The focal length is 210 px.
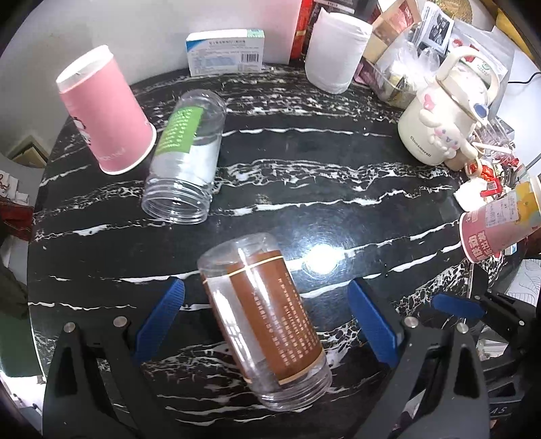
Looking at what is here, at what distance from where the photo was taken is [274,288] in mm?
118

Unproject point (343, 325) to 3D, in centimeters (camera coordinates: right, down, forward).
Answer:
(7.1, 10.1, 16.4)

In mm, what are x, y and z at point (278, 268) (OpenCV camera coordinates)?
(8, 33, 127)

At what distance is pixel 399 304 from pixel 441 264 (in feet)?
0.305

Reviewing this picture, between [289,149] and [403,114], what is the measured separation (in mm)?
200

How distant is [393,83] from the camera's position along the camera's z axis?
9.77 inches

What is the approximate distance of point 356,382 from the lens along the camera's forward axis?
0.461 feet

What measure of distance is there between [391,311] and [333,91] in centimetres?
32.7

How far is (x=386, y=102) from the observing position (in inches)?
11.49

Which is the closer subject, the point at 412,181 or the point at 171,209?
the point at 171,209

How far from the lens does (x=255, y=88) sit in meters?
0.271

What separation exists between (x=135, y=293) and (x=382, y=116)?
0.418 m

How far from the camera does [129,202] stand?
18.9cm

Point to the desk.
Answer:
(338, 189)

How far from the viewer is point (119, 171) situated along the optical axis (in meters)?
0.198

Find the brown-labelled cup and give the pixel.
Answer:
(264,324)

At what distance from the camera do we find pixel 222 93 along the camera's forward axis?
0.858ft

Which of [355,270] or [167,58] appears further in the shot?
[167,58]

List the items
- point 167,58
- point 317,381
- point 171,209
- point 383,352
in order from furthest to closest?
point 167,58 → point 171,209 → point 317,381 → point 383,352
